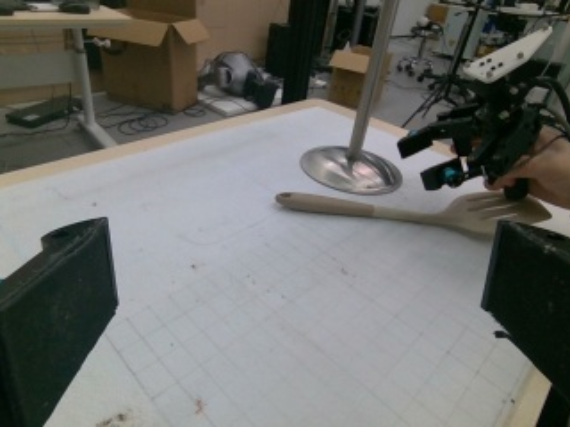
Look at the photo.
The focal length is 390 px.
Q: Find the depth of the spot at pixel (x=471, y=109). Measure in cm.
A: 44.1
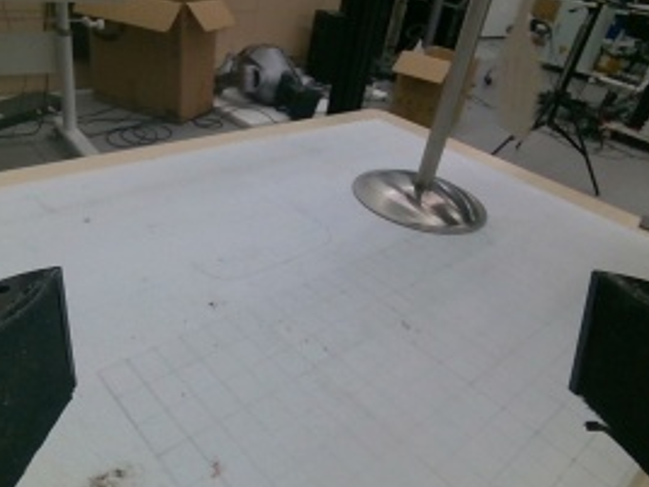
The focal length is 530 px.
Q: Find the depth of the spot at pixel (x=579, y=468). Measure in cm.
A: 32.3
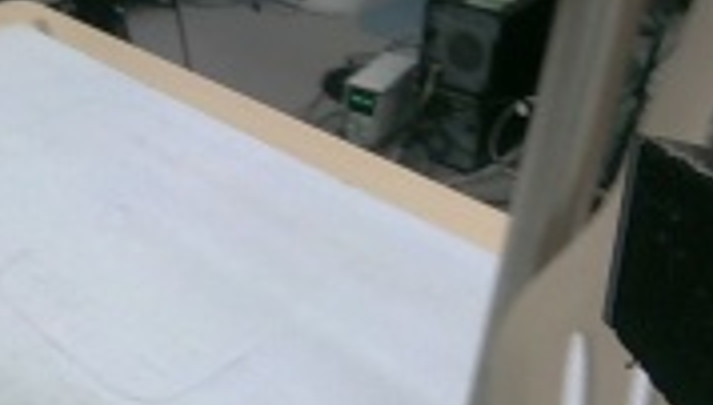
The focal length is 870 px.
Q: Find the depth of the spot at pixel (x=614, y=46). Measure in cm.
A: 20.3
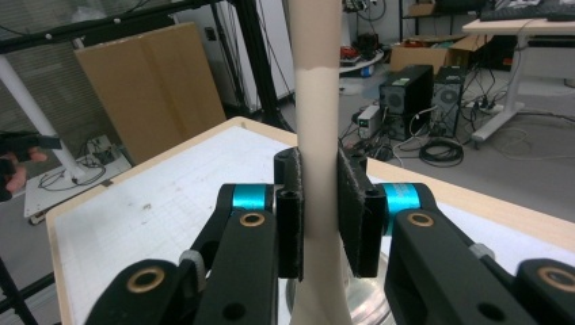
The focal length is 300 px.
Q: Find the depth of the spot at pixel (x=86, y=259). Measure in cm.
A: 52.4
